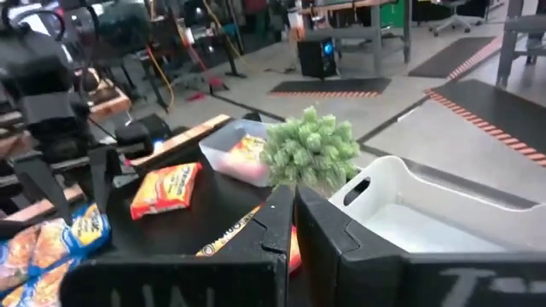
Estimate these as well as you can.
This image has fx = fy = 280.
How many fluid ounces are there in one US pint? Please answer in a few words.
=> 16 US fluid ounces
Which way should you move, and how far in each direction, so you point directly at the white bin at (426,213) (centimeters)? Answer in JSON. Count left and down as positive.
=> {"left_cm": -19.4, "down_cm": 14.8}
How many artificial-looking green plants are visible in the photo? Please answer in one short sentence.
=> There is one green plant visible.
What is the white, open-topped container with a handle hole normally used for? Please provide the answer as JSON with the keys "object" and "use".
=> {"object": "white open-topped container", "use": "storing or carrying items"}
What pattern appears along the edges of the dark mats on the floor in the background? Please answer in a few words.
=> Diagonal warning stripes
